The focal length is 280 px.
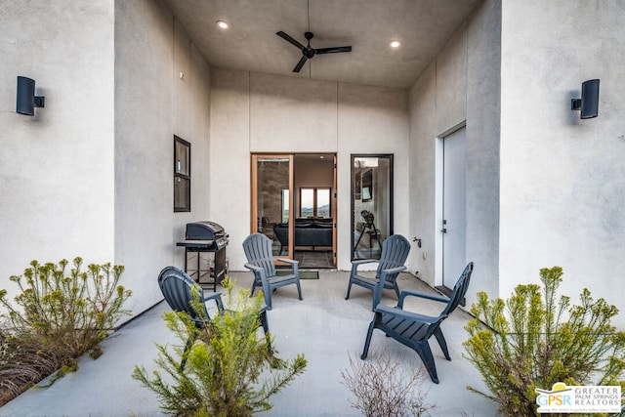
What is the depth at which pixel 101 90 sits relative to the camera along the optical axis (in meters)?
2.86

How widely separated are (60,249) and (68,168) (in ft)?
2.72

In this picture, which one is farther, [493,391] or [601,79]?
[601,79]

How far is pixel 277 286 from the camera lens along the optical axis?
365cm

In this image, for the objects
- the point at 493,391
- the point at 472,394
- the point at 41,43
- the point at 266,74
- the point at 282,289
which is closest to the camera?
the point at 493,391

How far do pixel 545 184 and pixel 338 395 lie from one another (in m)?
2.85

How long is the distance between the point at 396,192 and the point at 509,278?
2.87 m

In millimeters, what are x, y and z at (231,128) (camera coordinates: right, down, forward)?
(-1579, -1570, 5562)

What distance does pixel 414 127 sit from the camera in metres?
5.27

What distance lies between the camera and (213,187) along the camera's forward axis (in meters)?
5.59

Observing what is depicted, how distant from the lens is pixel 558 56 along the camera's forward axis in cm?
287

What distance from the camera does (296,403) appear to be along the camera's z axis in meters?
1.85

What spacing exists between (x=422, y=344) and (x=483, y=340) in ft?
2.51

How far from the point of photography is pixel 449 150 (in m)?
4.18

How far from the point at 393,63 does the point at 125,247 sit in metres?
4.66

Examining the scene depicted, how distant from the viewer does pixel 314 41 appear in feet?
13.8

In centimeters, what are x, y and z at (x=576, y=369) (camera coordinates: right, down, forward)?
(135, 83, 145)

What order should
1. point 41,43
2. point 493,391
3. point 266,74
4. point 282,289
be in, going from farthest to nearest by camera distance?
point 266,74 → point 282,289 → point 41,43 → point 493,391

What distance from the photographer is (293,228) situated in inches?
231

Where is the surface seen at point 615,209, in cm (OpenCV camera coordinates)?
(308, 1, 288)

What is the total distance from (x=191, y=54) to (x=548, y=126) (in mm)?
5026

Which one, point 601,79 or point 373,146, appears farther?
point 373,146
